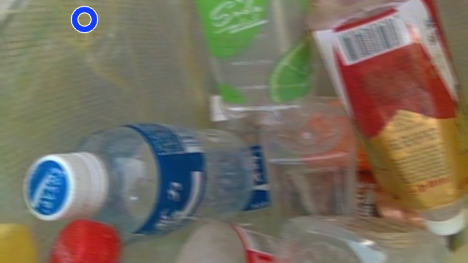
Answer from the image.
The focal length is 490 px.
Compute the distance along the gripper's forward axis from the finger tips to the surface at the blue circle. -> 18.4 centimeters
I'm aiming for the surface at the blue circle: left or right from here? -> left
